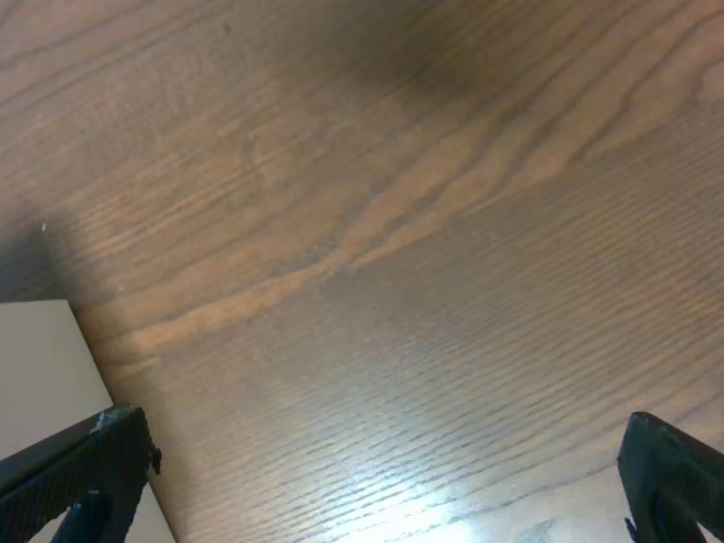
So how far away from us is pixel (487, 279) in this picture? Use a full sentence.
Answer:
From the viewpoint of this photo, pixel (487, 279) is 11.3 in away.
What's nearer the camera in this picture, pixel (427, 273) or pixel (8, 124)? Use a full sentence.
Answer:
In the comparison between pixel (427, 273) and pixel (8, 124), the closer to the camera is pixel (427, 273).
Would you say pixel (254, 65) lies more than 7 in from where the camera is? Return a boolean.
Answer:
True
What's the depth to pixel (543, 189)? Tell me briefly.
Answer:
The range from the camera to pixel (543, 189) is 11.1 in.
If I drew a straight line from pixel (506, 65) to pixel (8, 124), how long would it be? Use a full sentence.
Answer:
Measured point to point, pixel (506, 65) and pixel (8, 124) are 13.3 in apart.
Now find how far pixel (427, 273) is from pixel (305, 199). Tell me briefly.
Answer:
The 3D distance between pixel (305, 199) and pixel (427, 273) comes to 3.5 in.
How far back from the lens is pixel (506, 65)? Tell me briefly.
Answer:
The z-distance from the camera to pixel (506, 65) is 11.3 in.
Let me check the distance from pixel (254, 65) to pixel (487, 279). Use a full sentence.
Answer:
A straight line from pixel (254, 65) to pixel (487, 279) would be 7.9 in long.
